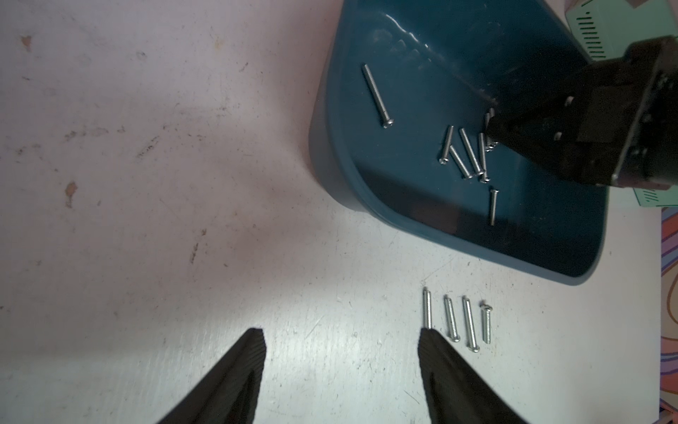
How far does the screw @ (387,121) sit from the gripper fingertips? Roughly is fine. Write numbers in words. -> Fourteen centimetres.
